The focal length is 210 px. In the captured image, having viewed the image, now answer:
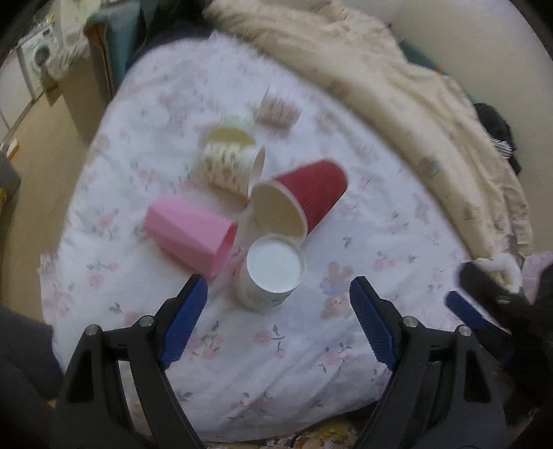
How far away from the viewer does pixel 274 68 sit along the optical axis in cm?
48.7

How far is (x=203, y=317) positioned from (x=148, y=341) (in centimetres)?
16.6

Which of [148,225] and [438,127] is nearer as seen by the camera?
[148,225]

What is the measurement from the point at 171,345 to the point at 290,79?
1.954ft

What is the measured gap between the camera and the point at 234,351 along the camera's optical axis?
198 millimetres

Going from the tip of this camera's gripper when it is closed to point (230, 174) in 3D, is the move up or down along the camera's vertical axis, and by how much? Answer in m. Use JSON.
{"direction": "up", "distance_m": 0.092}

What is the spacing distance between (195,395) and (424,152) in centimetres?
57.5

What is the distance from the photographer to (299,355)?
210 millimetres

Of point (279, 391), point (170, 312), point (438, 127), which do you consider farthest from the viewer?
point (438, 127)

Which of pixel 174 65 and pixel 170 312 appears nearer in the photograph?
pixel 170 312

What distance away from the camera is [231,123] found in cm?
26.0

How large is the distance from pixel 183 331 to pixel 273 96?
368 millimetres

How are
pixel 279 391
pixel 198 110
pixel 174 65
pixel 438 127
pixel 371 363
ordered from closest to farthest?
pixel 279 391
pixel 371 363
pixel 198 110
pixel 174 65
pixel 438 127

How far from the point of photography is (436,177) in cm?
36.9

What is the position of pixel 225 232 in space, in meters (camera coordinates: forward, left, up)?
(0.199, 0.050, -0.010)

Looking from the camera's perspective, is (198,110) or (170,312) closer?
(170,312)

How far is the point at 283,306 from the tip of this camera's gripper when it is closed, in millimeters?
128

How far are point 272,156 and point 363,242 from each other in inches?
7.88

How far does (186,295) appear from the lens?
0.285ft

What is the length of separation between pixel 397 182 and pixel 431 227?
0.118 metres

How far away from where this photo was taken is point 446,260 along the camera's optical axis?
1.055 ft

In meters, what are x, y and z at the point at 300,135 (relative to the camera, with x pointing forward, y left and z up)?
(0.386, -0.044, 0.167)

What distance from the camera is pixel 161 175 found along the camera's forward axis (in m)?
0.270

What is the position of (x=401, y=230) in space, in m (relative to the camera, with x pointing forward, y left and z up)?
(0.334, -0.221, -0.015)

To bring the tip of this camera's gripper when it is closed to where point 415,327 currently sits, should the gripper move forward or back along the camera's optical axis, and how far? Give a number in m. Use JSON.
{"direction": "back", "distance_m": 0.068}

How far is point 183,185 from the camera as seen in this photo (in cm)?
27.2

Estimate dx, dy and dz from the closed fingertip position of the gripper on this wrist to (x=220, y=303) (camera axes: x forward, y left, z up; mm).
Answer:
(92, 64, -57)
